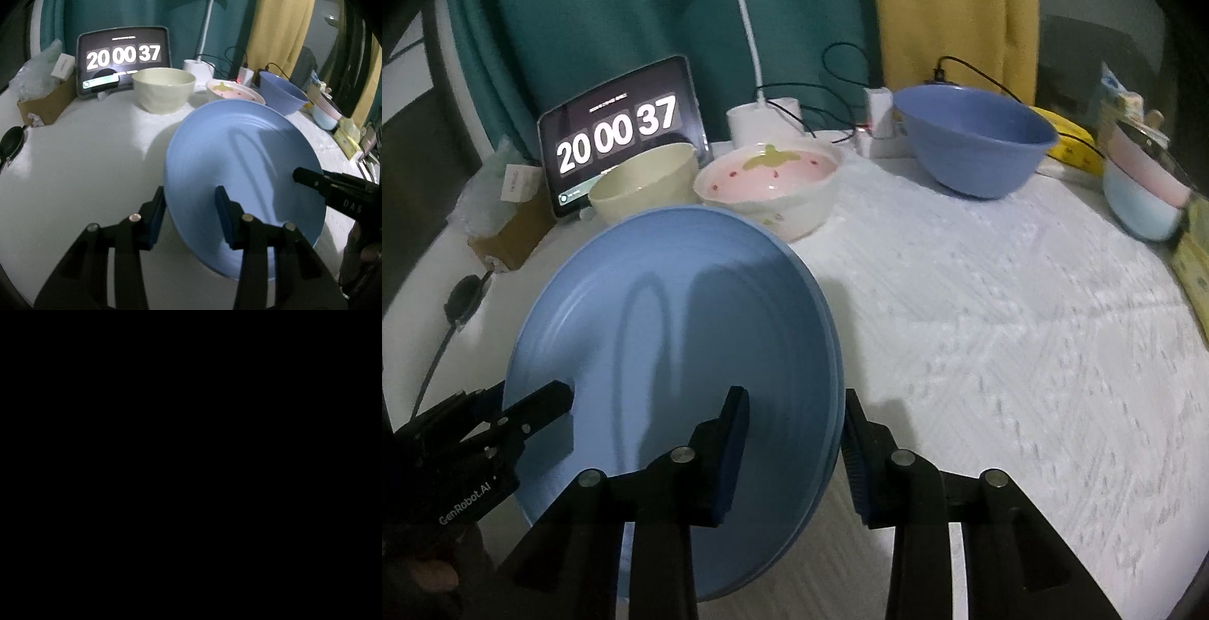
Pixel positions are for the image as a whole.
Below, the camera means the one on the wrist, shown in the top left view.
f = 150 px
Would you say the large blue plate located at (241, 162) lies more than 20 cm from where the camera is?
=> no
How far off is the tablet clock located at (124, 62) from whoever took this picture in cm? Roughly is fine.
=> 28 cm
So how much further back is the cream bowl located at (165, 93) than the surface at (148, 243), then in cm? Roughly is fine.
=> 15 cm
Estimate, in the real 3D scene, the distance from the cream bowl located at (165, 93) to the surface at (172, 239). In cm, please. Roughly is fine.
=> 20 cm
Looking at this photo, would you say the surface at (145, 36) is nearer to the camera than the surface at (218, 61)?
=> yes
